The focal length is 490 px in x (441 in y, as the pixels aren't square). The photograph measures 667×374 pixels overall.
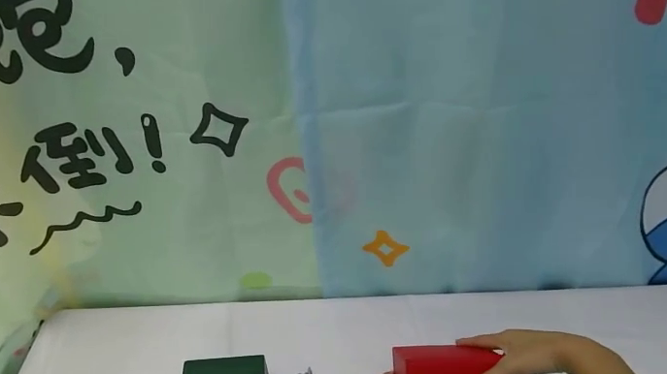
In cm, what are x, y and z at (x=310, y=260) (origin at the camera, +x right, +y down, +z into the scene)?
(-3.4, 11.9, 72.1)

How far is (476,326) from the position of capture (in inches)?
27.87

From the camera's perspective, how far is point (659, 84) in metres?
0.561

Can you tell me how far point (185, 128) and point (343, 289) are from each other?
0.366 meters

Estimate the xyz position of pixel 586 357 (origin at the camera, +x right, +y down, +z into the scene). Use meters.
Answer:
(0.223, 0.170, 0.460)

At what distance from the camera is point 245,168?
62.2 centimetres

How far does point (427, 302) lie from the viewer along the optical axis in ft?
2.487

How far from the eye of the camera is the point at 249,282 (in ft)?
2.451

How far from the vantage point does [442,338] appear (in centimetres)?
71.3

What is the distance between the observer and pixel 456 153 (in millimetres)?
599

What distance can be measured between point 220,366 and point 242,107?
345mm

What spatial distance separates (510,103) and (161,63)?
1.192 feet

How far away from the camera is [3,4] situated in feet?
1.566

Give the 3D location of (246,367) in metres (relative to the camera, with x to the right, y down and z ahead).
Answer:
(-0.105, 0.244, 0.573)

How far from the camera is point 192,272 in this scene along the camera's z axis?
72.8 centimetres
